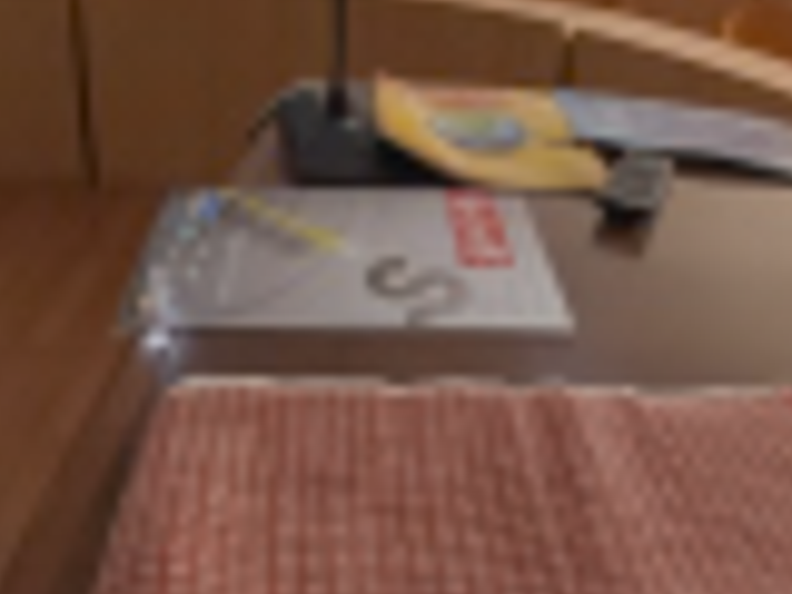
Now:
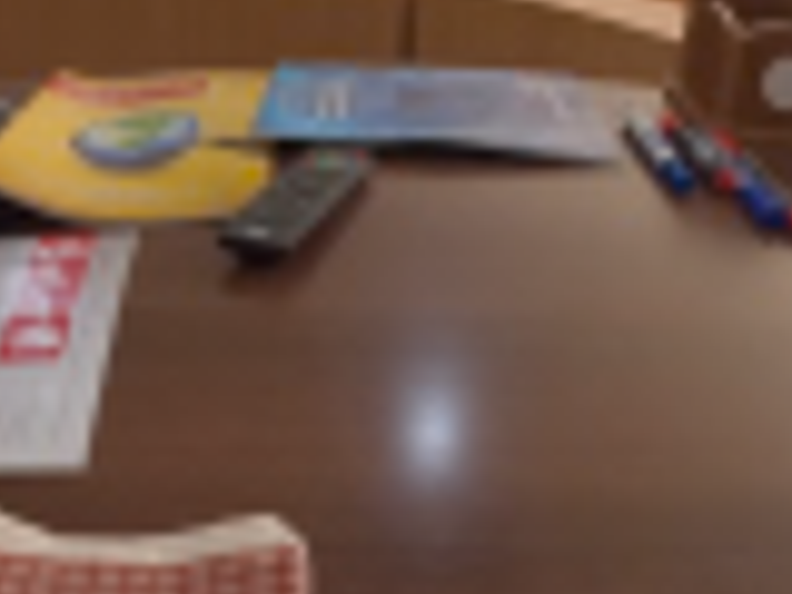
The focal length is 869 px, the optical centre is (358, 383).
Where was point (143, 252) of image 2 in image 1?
[533, 208]
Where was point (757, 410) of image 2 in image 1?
out of view
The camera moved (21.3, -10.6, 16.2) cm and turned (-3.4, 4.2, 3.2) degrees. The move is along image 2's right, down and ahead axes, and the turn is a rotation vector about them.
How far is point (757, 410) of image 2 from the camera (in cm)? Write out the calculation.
Same point in image 1: out of view, so can't triangulate
Estimated depth ~ 40.8 cm
